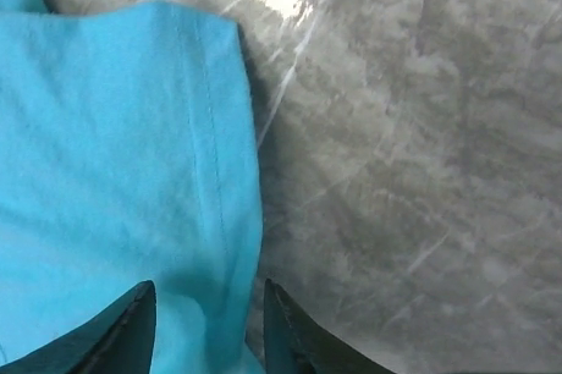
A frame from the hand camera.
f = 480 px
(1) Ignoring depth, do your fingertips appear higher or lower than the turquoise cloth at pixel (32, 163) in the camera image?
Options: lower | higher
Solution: lower
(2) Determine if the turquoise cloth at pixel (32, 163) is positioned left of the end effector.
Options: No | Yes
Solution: Yes
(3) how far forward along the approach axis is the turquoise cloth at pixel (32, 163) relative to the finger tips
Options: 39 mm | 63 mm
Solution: 39 mm
